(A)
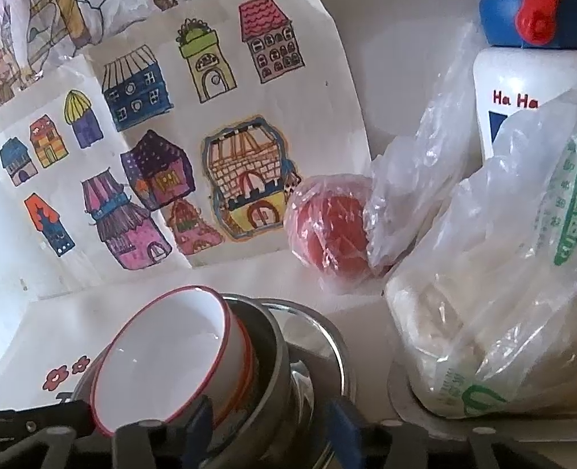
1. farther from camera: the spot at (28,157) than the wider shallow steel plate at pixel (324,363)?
Yes
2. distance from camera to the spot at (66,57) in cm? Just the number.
31.3
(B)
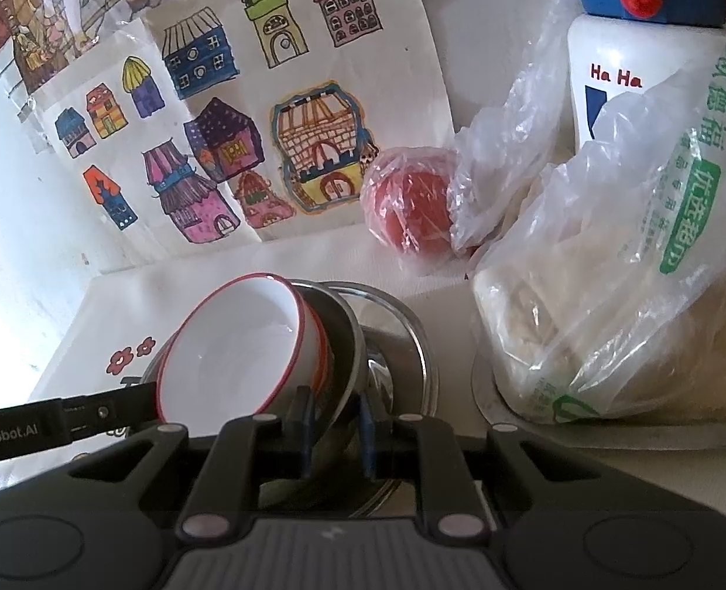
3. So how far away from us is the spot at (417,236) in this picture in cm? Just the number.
26.0
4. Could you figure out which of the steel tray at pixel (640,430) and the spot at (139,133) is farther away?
spot at (139,133)
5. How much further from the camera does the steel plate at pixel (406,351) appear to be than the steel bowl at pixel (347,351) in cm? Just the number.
5.0
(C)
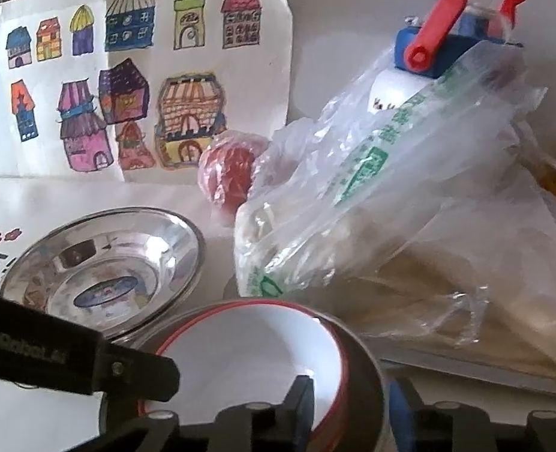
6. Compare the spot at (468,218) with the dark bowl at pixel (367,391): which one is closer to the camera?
dark bowl at pixel (367,391)
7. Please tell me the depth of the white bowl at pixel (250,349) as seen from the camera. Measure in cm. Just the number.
18.6
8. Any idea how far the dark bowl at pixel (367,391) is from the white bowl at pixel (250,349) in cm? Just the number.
5.3
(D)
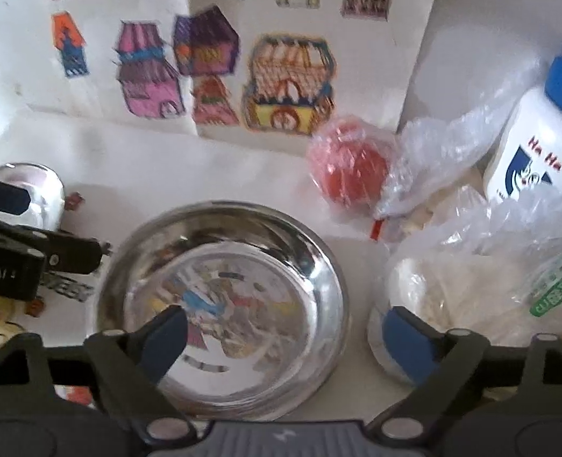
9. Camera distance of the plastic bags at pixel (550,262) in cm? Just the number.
17.1
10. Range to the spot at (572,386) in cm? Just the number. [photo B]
13.7
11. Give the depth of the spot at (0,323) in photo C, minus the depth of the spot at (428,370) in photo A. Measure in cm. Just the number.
-6.5
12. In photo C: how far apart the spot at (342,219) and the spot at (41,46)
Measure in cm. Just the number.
44.0
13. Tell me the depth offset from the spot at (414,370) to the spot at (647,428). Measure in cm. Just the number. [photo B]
-5.3
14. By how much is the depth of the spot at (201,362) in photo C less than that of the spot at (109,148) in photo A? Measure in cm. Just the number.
17.0
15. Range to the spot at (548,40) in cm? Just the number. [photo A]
16.8
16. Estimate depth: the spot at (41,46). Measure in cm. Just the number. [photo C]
44.1
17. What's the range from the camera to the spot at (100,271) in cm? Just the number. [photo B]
48.8
